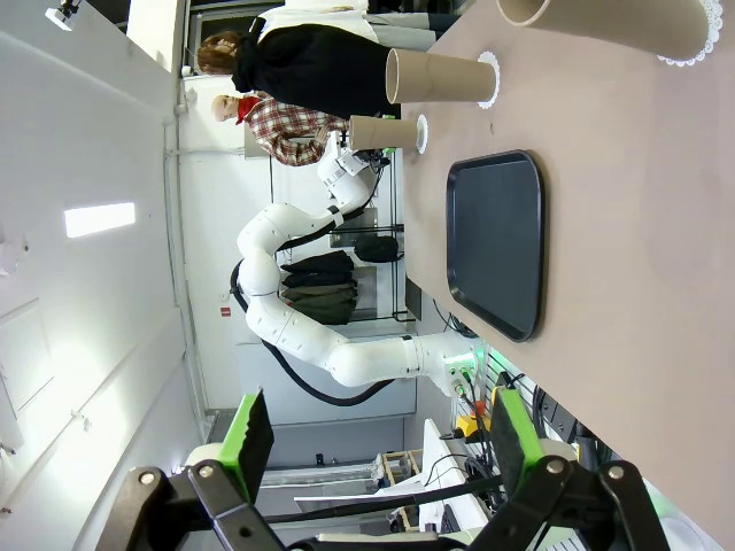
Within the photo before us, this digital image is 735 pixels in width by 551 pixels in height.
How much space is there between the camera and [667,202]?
0.977ft

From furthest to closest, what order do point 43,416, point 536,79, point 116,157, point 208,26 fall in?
point 208,26
point 116,157
point 43,416
point 536,79

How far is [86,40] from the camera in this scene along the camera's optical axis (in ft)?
7.08

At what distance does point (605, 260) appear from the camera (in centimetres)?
39.3

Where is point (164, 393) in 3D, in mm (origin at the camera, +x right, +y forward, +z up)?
(-1774, 3531, -975)

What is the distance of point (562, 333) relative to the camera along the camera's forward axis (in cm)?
48.4

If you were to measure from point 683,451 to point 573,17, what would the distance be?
362 mm

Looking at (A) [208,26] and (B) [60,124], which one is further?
(A) [208,26]

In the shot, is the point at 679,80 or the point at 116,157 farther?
the point at 116,157

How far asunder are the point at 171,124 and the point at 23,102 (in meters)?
2.40

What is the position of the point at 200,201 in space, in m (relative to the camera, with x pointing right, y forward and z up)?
(-1.685, 4.258, 0.935)

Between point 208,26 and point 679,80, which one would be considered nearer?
point 679,80

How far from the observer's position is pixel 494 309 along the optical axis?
65.8 cm

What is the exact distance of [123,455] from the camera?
2.64 m

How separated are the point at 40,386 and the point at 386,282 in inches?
122.97

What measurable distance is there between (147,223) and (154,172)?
20.38 inches

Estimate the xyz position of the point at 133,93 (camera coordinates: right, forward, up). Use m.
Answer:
(-1.926, 3.007, 1.683)

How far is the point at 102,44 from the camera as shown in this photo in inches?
94.08

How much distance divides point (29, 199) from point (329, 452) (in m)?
3.90

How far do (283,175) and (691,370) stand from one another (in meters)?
4.25

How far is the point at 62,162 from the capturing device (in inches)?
83.25

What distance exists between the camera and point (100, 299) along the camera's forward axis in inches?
101.95

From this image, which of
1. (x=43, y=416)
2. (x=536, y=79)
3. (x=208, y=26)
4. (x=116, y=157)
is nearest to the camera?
(x=536, y=79)
